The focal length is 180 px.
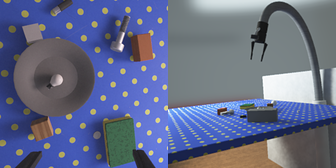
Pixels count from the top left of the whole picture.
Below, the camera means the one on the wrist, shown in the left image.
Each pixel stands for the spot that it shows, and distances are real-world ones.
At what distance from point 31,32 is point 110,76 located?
0.20 meters

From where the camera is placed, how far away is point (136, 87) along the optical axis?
17.81 inches

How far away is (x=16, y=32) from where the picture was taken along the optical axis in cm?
39.1

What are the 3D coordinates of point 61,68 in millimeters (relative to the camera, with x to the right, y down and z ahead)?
(-49, -34, 410)

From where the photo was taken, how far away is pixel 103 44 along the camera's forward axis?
426mm

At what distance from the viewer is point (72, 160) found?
43.9 cm

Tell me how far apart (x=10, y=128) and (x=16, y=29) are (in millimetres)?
213

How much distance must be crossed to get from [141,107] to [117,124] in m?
0.09

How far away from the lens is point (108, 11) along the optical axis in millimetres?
420

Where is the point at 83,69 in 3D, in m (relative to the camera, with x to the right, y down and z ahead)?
(-0.001, -0.034, 0.411)

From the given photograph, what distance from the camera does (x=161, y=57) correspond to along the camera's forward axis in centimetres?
45.8

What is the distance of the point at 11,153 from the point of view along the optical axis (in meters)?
0.41

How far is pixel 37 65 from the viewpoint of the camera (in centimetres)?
40.0
